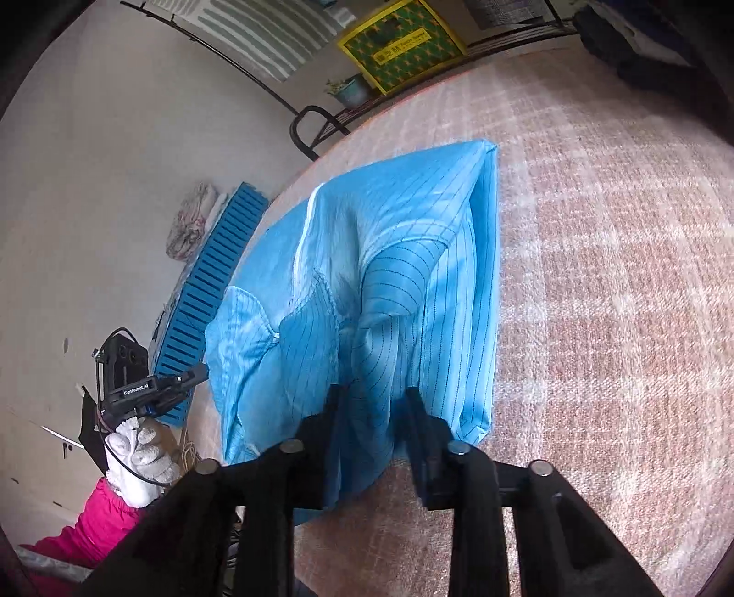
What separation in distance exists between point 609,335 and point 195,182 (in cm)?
264.8

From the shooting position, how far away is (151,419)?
27.0 centimetres

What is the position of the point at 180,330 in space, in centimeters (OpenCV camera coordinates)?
(-118.2, 7.1, 148.1)

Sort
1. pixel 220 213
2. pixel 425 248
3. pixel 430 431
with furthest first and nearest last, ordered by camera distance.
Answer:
1. pixel 220 213
2. pixel 425 248
3. pixel 430 431

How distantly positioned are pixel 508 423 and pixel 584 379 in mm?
42

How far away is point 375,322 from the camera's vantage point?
115 millimetres

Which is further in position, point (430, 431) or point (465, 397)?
point (465, 397)

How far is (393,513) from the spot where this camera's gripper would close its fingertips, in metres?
0.072

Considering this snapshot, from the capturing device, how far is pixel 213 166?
171.2 centimetres

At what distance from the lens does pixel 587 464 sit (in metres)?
0.081

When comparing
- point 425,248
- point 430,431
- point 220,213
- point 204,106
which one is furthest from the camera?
point 220,213

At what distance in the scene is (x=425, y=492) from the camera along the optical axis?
63 mm

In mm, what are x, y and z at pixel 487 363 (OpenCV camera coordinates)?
(55, 21, 124)

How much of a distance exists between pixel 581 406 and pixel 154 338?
2386mm

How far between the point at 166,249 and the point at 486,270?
109.98 inches

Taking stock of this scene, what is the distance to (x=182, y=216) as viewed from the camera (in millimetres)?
1718

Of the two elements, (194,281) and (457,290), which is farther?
(194,281)

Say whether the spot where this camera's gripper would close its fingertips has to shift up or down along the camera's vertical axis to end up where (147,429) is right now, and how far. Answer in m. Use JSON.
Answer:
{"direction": "down", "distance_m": 0.106}

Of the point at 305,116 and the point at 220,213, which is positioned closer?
the point at 305,116

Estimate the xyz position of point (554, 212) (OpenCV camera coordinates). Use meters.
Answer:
(0.112, -0.065, 0.135)

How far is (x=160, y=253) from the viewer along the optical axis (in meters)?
2.050

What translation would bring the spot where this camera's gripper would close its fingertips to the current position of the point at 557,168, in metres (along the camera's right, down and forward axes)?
(0.127, -0.140, 0.011)

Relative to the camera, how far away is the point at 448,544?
0.103m

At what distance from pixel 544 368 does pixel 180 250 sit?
271.5 cm

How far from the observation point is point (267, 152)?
5.228ft

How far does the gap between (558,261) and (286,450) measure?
15.2 centimetres

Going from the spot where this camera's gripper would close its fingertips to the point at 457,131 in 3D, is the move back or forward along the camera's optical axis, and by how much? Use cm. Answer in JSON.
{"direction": "forward", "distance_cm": 10.0}
